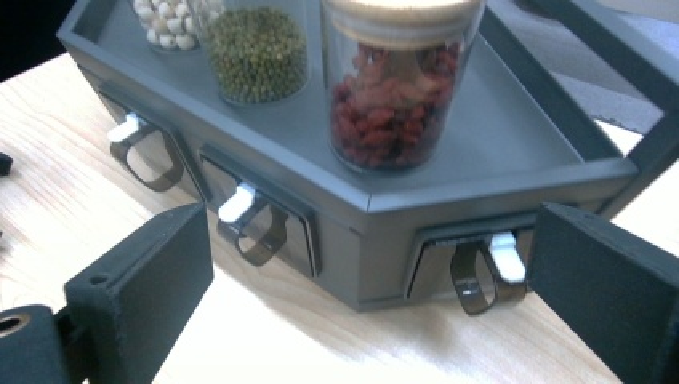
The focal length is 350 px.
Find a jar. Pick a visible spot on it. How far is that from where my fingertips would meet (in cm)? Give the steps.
Where the fingertips would meet: pixel (366, 218), depth ≈ 11.2 cm
Jar: pixel (397, 45), depth ≈ 12.0 cm
Forward = object depth - fingertip depth = 12.0 - 11.2 = 0.8 cm
Right of the fingertips ≈ 1.2 cm
Down from the fingertips ≈ -5.9 cm
Straight-line distance = √(forward² + right² + down²) = √(0.8² + 1.2² + (-5.9)²) = 6.1 cm
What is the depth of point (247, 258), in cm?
22.1
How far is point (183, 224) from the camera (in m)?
0.08
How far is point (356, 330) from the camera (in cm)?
23.9
